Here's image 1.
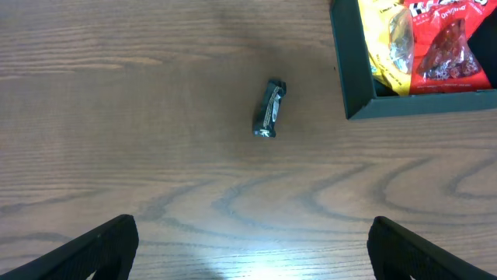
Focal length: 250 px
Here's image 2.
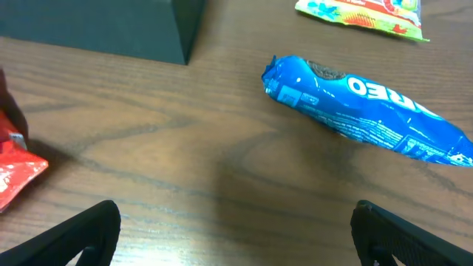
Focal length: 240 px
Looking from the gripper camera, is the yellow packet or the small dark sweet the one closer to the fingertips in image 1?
the small dark sweet
